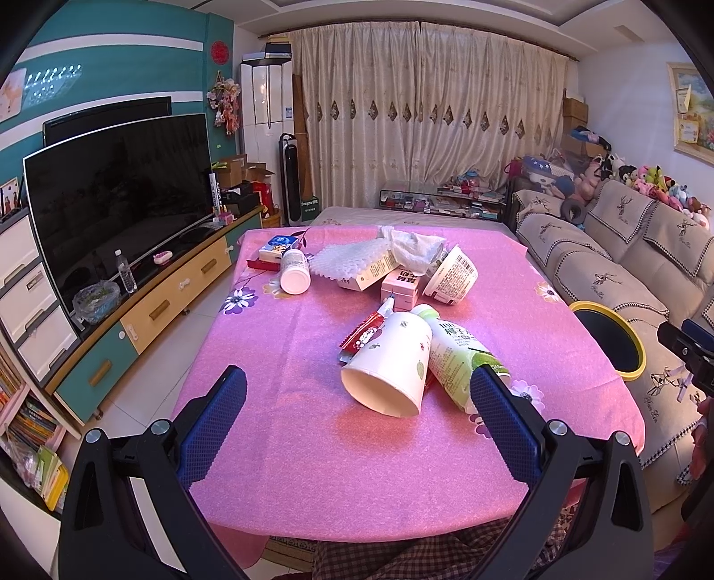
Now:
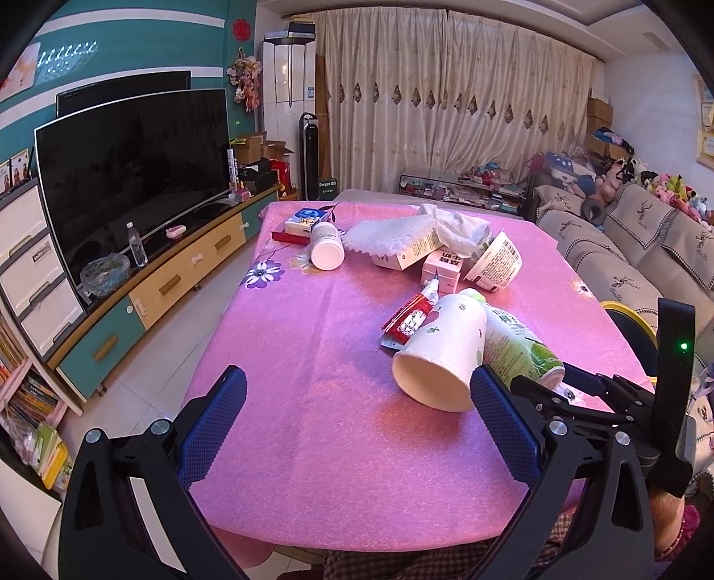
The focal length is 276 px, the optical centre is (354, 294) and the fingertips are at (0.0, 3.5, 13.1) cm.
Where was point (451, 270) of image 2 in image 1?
[407, 288]
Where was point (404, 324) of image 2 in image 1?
[359, 340]
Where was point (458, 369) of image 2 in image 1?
[396, 380]
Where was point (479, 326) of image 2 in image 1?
[421, 340]
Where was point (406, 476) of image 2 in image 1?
[359, 474]
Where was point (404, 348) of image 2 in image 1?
[349, 363]
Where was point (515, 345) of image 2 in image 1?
[458, 355]
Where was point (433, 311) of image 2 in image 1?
[379, 329]
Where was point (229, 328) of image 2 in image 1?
[208, 350]
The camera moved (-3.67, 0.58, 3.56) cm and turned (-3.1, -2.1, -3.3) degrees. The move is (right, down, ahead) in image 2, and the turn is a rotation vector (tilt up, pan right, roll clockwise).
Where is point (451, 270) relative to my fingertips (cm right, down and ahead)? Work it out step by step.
In image 1: (407, 288)
Lens distortion: too large to triangulate
Depth by eye ≈ 33.5 cm
Right of the camera ≈ 12.3 cm
Down from the camera ≈ -3.1 cm
Offset = (right, down, depth) - fingertips = (12.3, -3.1, 33.5) - (0.0, 3.5, 13.1) = (12.3, -6.6, 20.4) cm
Between the fingers? no
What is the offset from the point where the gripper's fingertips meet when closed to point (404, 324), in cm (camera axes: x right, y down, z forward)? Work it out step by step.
In image 1: (359, 340)
Lens distortion: small
With the camera's turn undone = (359, 340) rotated by (3.1, 2.1, 3.3) degrees = (367, 325)
Parallax in x = 367 - 404 = -37 px
Pixels from centre = 367 - 354 = 13 px
Depth = (focal length × move right - pixels from centre × move ahead) / parallax = (276 × (-3.67) - 13 × 3.56) / (-37) = (-1012.92 - 46.28) / (-37) = -1059.2 / (-37) = 28.6 cm
Right of the camera = (x - centre x) × depth / focal length = (404 - 354) × 28.6 / 276 = 5.2 cm
Down from the camera = (y - centre y) × depth / focal length = (324 - 294) × 28.6 / 276 = 3.1 cm
Offset = (right, down, depth) - fingertips = (5.2, 3.1, 28.6) - (0.0, 3.5, 13.1) = (5.2, -0.4, 15.5) cm
Between the fingers? no
